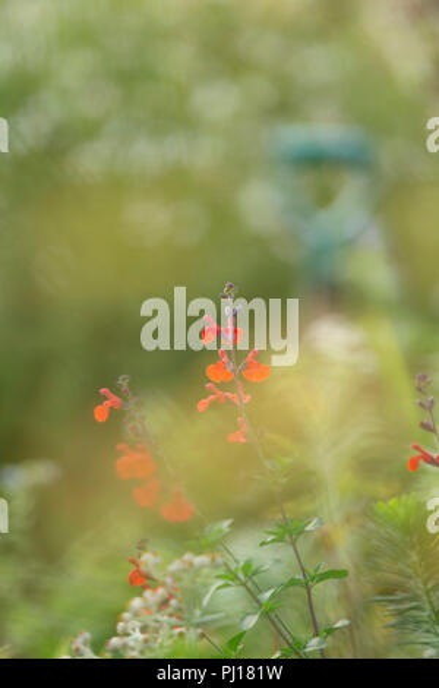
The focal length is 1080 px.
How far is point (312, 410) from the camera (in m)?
0.740
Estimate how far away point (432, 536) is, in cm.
51.8
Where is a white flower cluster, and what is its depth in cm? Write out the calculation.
Pixel: (152, 609)
Edges: (85, 657), (204, 554)
Size in pixels = √((204 - 85)² + (657 - 554)²) = 157 px
Actual size ≈ 7.5 cm
Distance from the camera = focal length × actual size / size in pixels = 1080 × 7.5 / 157 = 51.6 cm
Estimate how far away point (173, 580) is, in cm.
51.4
